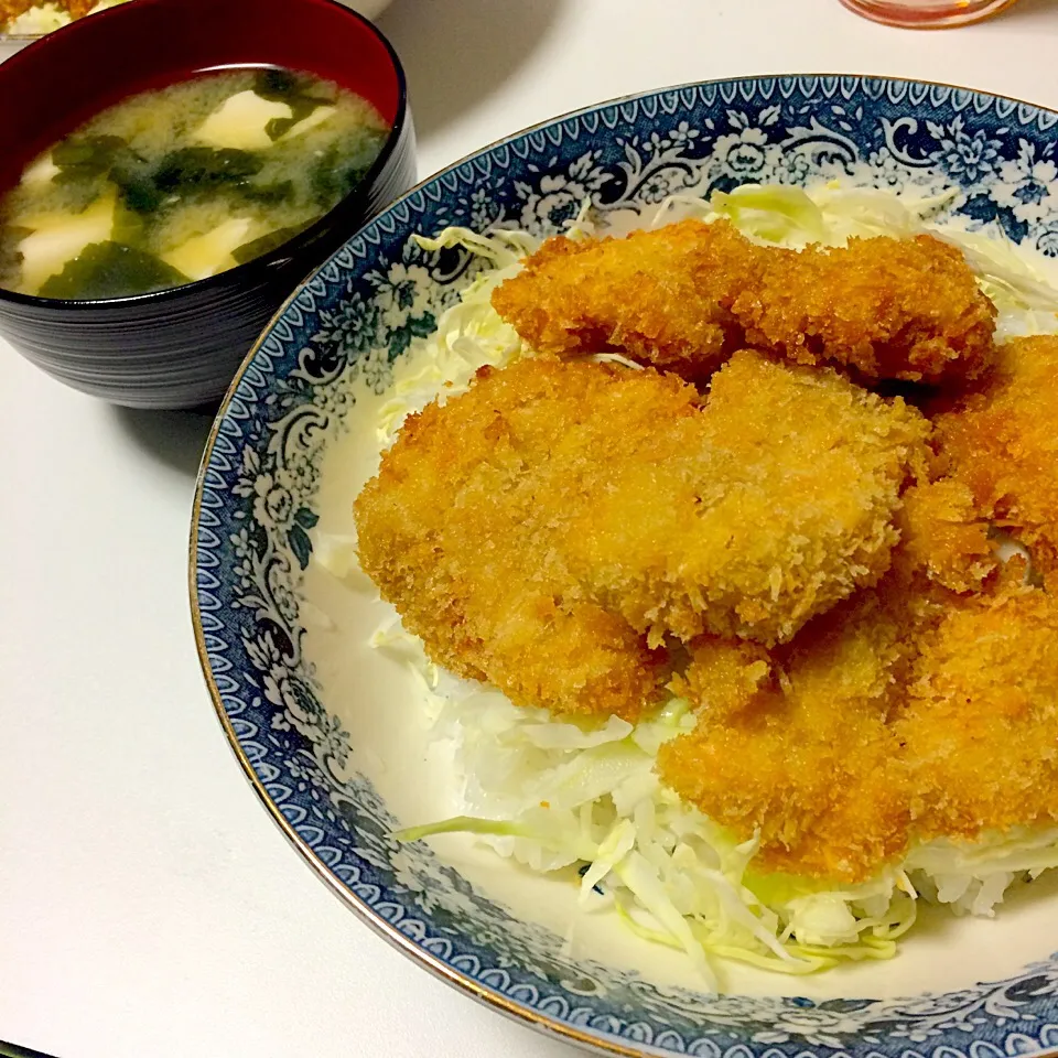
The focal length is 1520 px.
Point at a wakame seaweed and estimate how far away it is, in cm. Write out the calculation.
Location: (111, 273)
Edges: (41, 287), (182, 272)
Size in the image = sqrt((182 - 41)**2 + (287 - 272)**2) = 142 px
Actual size ~ 3.9 cm
Depth = focal length * actual size / size in the image = 1520 * 3.9 / 142 = 41.7 cm
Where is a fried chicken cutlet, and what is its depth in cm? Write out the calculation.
Location: (628, 516)
Edges: (364, 564), (915, 459)
Size in the image = sqrt((915 - 364)**2 + (564 - 459)**2) = 561 px
Actual size ~ 12.4 cm
Depth = focal length * actual size / size in the image = 1520 * 12.4 / 561 = 33.6 cm
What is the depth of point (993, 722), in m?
0.313
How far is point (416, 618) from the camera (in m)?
0.353
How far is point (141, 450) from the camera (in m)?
0.434
